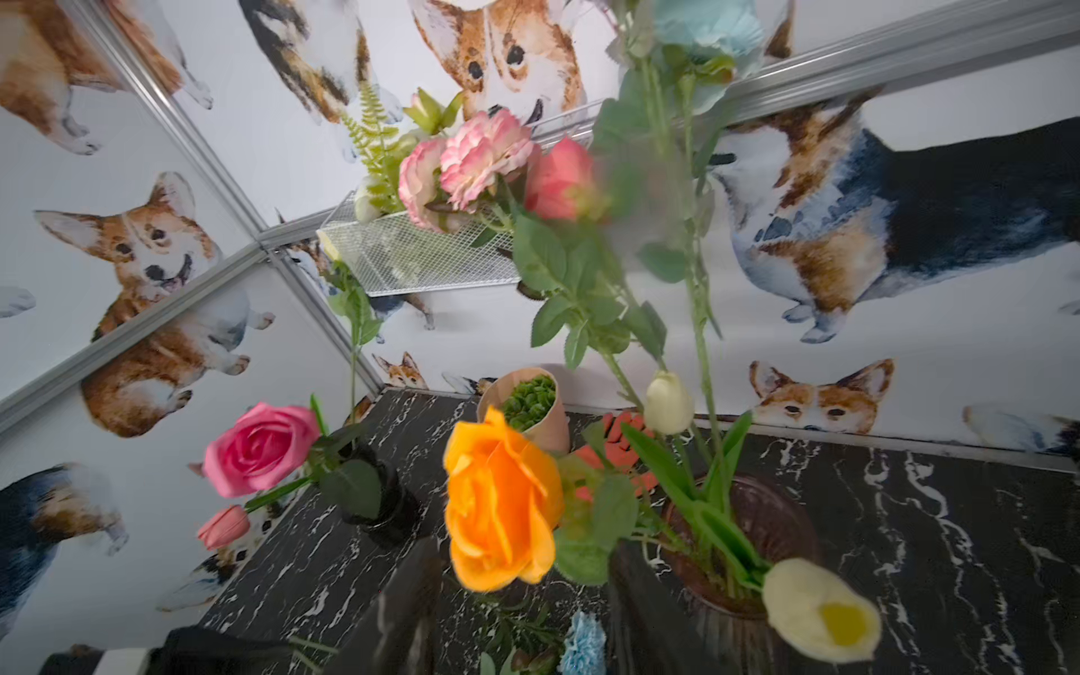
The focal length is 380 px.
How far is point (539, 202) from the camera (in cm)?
28.9
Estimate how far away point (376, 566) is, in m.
0.61
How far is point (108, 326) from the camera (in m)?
0.62
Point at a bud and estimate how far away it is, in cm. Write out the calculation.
Pixel: (669, 404)
Opposite edges: (666, 434), (673, 373)
Apparent size = √((673 - 666)² + (434 - 373)²) = 61 px
Physical size ≈ 4.2 cm
Depth = focal length × physical size / apparent size = 380 × 4.2 / 61 = 26.2 cm
